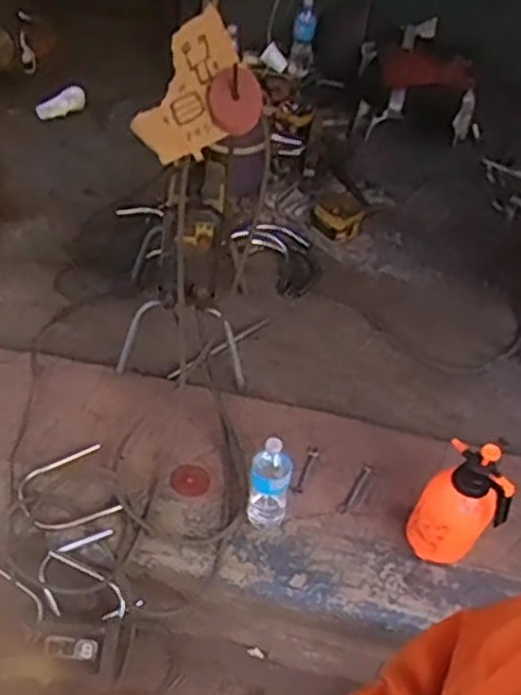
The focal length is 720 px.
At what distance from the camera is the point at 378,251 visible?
7.406 feet

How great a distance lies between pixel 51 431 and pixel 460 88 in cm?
176.5

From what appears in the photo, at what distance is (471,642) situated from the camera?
16.28 inches

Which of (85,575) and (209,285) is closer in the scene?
(85,575)

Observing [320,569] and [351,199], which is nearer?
[320,569]

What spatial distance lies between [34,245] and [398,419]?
110.6 cm

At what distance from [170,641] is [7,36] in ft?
7.127

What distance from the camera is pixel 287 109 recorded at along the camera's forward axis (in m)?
2.526

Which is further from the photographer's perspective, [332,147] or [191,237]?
[332,147]

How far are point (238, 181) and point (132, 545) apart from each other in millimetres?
1286

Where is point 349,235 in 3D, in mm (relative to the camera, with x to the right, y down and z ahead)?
(254, -313, 2251)

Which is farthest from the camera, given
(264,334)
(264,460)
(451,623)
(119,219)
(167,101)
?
(119,219)

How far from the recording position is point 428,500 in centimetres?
141.1

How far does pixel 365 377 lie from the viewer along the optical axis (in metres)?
1.881

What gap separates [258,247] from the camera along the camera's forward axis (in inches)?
82.64

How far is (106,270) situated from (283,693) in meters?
1.260

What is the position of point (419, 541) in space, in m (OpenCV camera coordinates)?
(0.320, 0.392, 1.449)

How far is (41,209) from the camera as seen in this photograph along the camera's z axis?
2264 mm

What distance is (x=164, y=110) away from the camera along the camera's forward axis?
1514 millimetres

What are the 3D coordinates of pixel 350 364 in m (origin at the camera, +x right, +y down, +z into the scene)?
(0.225, 0.050, 1.893)

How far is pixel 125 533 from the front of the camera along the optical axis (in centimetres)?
144.8

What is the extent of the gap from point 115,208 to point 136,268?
0.260 meters

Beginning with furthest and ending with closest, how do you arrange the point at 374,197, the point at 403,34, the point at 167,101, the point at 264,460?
the point at 403,34
the point at 374,197
the point at 167,101
the point at 264,460
